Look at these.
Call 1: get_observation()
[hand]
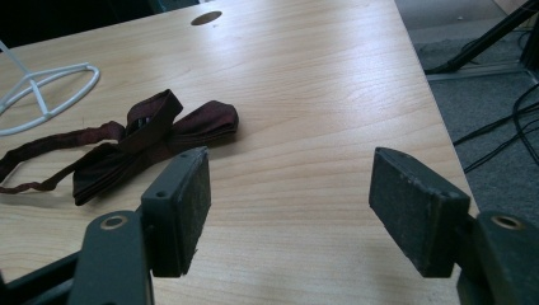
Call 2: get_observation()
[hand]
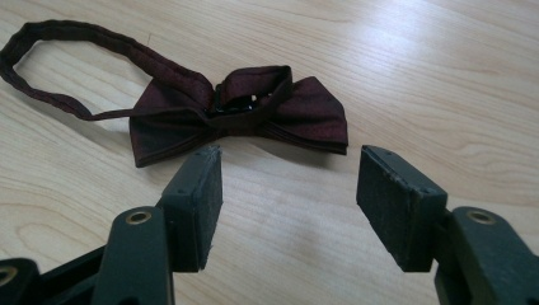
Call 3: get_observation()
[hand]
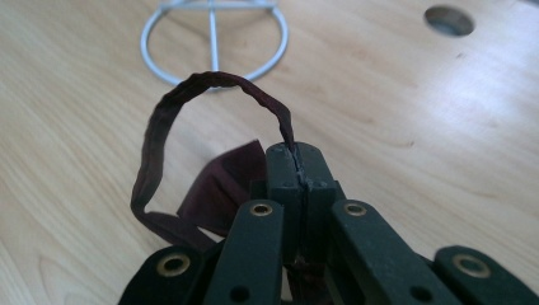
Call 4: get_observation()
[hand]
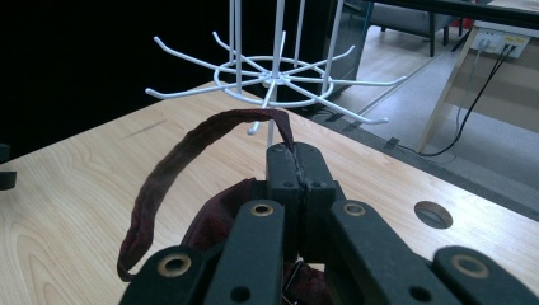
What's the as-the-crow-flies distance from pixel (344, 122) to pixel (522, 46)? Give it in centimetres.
93.5

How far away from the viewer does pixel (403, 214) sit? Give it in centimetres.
38.5

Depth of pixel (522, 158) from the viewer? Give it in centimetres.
158.9

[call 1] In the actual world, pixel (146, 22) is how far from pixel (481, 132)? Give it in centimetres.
107.7

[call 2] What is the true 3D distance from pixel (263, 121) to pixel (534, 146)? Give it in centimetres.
17.5

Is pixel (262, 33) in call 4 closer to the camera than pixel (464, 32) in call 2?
No.

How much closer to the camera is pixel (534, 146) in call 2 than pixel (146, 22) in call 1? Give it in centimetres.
31.8

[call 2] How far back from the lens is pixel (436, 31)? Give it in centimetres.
21.8

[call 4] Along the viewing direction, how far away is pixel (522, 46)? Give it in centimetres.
107.8

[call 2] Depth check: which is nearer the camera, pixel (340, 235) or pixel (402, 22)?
pixel (340, 235)

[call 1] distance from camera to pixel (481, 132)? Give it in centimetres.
95.5

